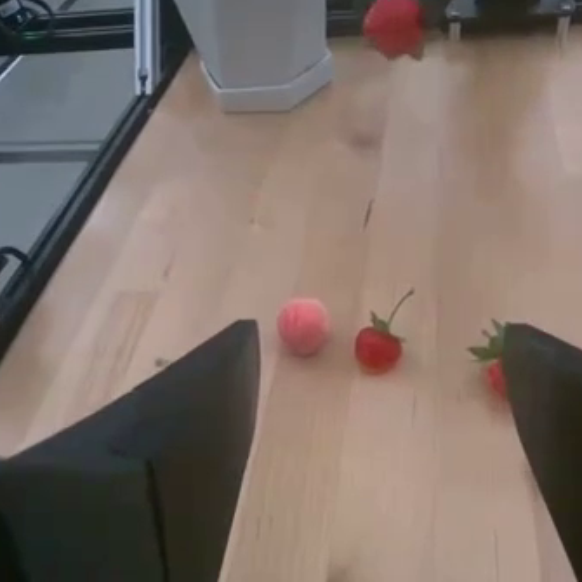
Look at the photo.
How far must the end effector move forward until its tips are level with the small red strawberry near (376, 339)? 19.4 centimeters
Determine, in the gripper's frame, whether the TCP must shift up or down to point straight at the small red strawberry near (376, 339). down
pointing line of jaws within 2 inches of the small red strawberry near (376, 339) no
